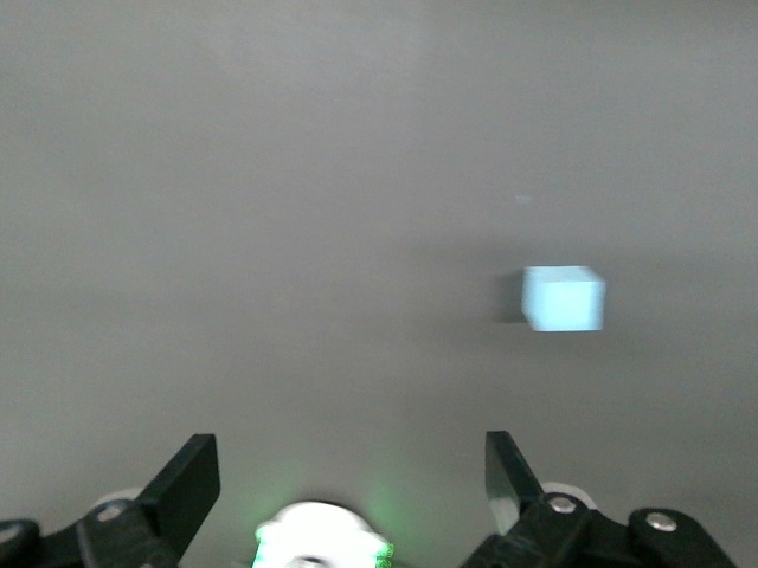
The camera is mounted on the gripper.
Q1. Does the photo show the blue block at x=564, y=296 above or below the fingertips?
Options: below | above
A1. above

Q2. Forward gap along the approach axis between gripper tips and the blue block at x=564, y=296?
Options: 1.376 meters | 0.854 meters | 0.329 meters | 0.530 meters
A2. 0.329 meters

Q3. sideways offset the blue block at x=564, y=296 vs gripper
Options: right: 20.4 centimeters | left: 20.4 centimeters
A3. right: 20.4 centimeters

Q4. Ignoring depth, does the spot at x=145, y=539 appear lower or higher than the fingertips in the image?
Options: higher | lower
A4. lower

